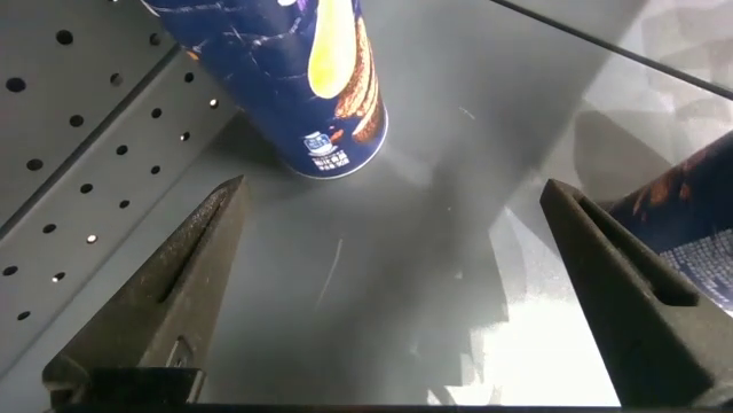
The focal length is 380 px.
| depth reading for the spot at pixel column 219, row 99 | 22 cm |
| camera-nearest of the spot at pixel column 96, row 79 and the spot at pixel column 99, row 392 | the spot at pixel column 99, row 392 |
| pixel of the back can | column 309, row 79 |
